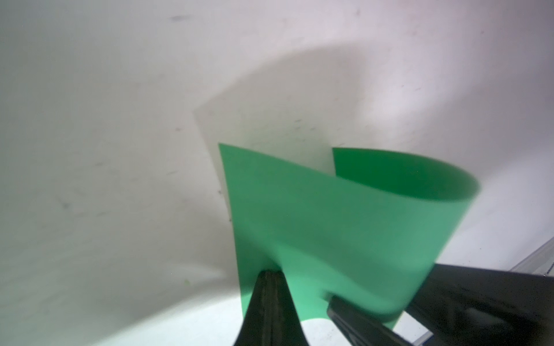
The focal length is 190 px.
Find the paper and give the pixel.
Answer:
(330,224)

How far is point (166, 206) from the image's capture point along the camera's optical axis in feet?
0.212

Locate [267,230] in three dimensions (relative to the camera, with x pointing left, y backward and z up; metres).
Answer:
(0.003, -0.083, -0.024)

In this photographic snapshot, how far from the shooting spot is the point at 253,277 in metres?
0.091

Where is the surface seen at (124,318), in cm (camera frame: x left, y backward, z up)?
(5.8, -7.5, -5.4)

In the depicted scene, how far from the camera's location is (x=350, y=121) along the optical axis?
0.251 ft

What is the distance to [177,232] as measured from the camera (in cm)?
7.0

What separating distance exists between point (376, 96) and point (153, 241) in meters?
0.097

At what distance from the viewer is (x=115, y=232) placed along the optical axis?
0.061 meters

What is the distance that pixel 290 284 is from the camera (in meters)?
0.100

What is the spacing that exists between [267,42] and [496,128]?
0.509ft

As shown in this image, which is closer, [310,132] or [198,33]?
[198,33]

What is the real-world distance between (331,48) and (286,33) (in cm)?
1.7

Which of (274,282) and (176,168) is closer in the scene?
(176,168)

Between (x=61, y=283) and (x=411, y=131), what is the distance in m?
0.144

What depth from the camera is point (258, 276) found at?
0.089m

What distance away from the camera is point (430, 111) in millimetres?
90

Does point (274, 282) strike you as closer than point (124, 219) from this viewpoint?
No
